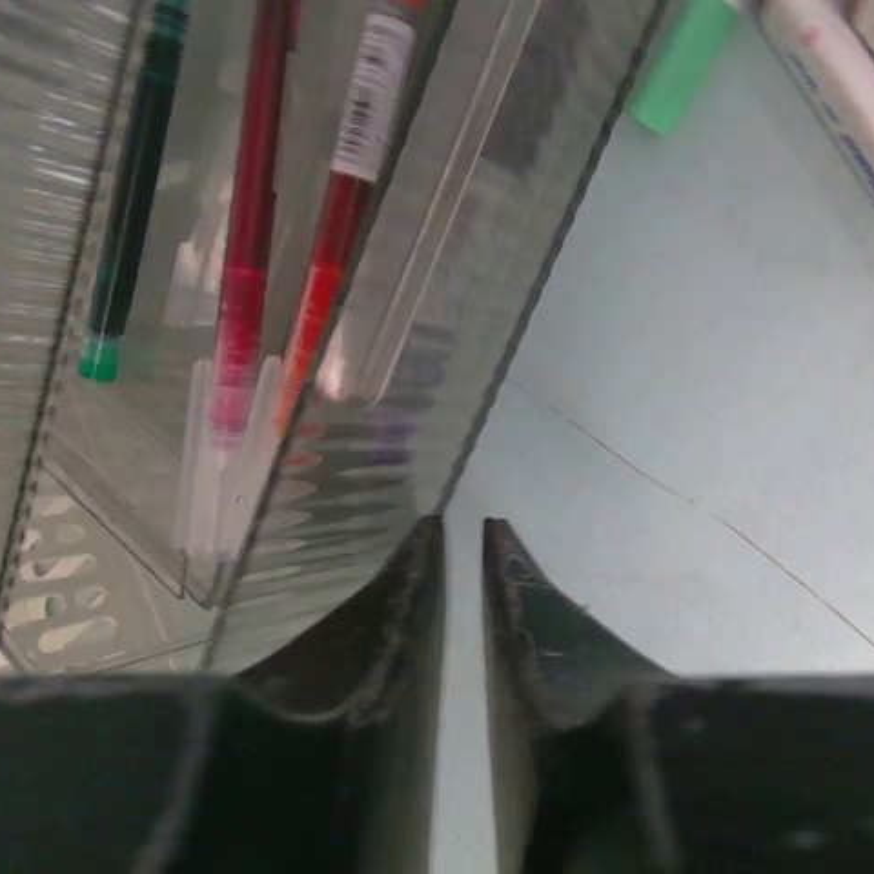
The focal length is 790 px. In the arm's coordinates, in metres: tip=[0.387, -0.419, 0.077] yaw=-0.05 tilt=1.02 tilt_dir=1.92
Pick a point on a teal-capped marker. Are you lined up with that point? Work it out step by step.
Teal-capped marker: pixel (678, 64)
Going straight down, the gripper lands at: (586, 512)
Offset right in the image ≈ 0.029 m
Offset up in the image ≈ 0.105 m
Image right, in the arm's axes = (cos(yaw), sin(yaw)) = (cos(-0.05), sin(-0.05)) = (0.999, -0.050)
Image up, in the arm's axes = (-sin(yaw), cos(yaw)) = (0.050, 0.999)
Move = offset right × image right + offset up × image up = 0.029 × (0.999, -0.050) + 0.105 × (0.050, 0.999) = (0.034, 0.103) m
New position = tip + move = (0.387, -0.419) + (0.034, 0.103) = (0.421, -0.316) m
Length of the move = √(0.034² + 0.103²) = 0.108 m
Lined up (within 0.02 m)? 0.108 ≥ 0.02, so no
